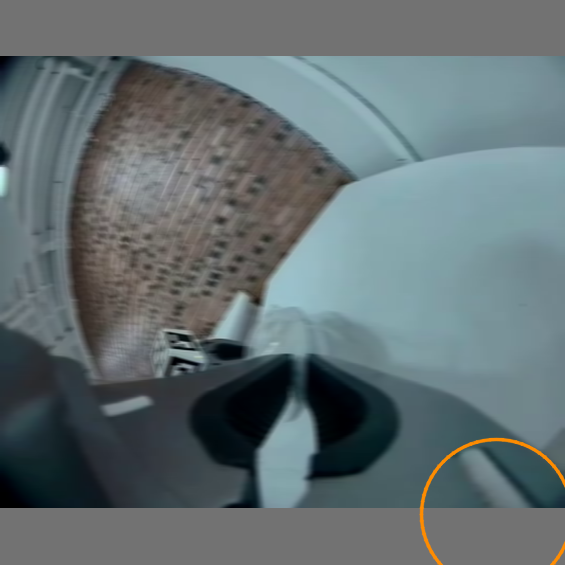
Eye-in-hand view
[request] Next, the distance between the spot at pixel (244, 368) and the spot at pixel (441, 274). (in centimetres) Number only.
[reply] 18
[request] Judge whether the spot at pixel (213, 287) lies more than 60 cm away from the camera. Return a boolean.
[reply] True
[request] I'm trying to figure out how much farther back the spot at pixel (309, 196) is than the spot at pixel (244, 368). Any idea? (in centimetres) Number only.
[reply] 62
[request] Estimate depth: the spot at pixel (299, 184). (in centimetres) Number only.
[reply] 68
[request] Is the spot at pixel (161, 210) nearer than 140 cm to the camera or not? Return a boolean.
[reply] True
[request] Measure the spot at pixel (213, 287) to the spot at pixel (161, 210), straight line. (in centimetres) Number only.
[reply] 53
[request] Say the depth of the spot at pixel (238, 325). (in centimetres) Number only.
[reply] 71
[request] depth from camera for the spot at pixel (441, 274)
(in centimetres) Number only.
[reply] 11
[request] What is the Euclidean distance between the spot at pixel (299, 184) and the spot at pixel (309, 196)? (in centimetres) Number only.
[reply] 7
